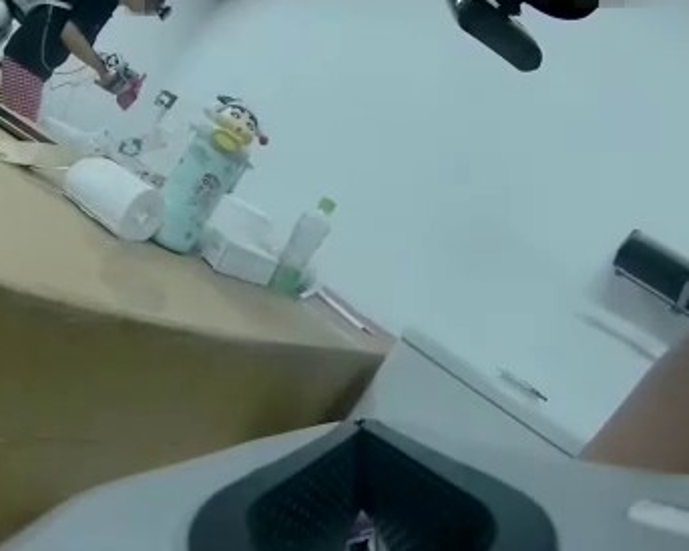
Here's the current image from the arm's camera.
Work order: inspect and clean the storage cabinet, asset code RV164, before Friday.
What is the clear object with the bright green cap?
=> It is a plastic bottle.
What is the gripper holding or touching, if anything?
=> Nothing that can be seen
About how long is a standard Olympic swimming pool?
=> An Olympic swimming pool is 50 metres long.
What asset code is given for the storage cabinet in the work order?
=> The asset code is RV164.
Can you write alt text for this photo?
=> A tilted view of a tan table holding several household items against a pale wall, with a dark open container in the foreground.
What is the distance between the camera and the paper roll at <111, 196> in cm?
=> About 27.7 centimetres
